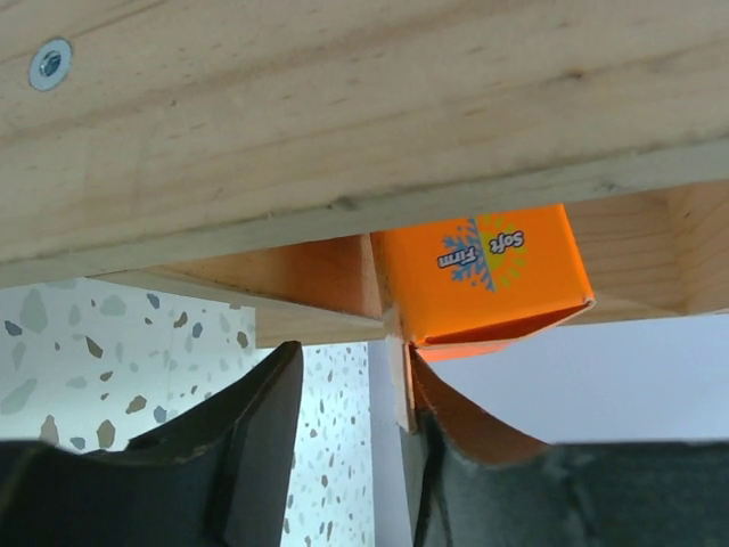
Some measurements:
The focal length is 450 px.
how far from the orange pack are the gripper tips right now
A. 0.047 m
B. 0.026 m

A

